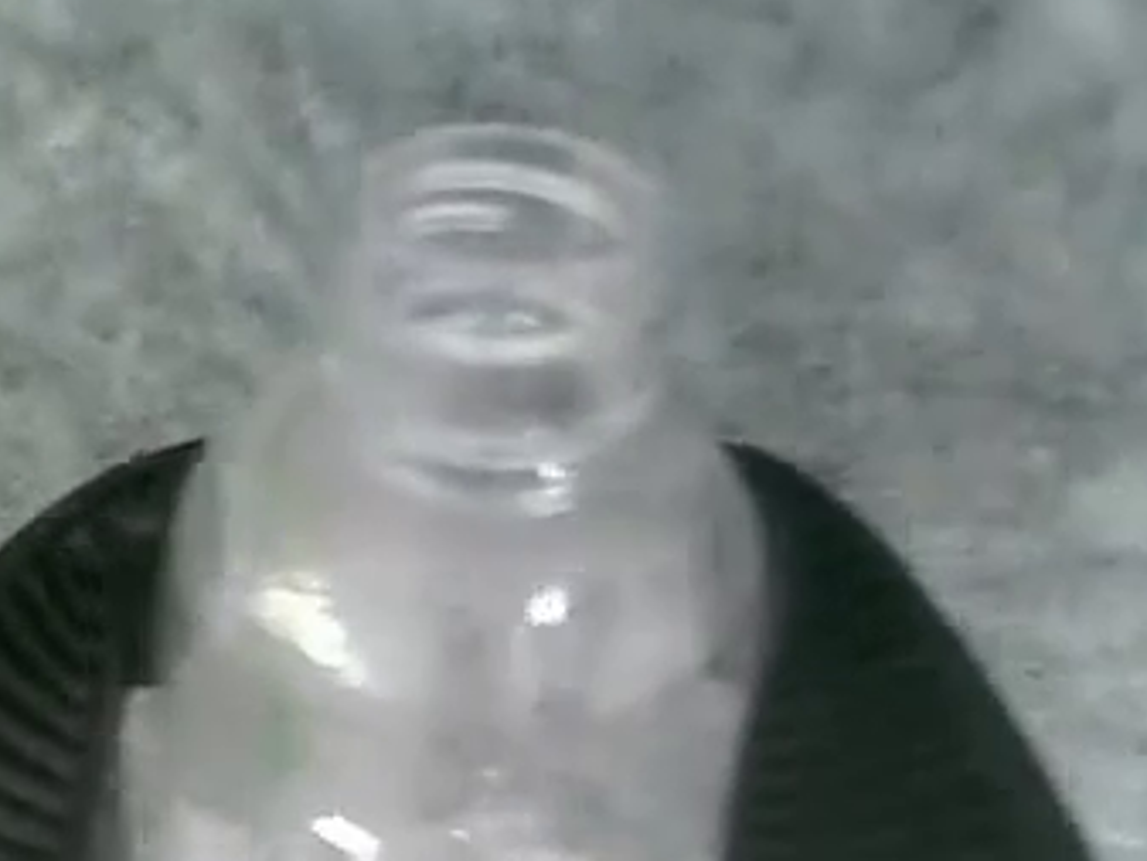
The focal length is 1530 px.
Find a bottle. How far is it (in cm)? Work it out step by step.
Location: (464, 621)
Edges: (168, 574), (760, 638)
Span in pixels = √((760 − 168)² + (638 − 574)²) = 595 px
Real span ≈ 4.4 cm
Depth = focal length × real span ÷ span in pixels = 1530 × 4.4 ÷ 595 = 11.3 cm
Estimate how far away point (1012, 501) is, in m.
0.13
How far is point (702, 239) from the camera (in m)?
0.12
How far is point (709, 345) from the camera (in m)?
0.12
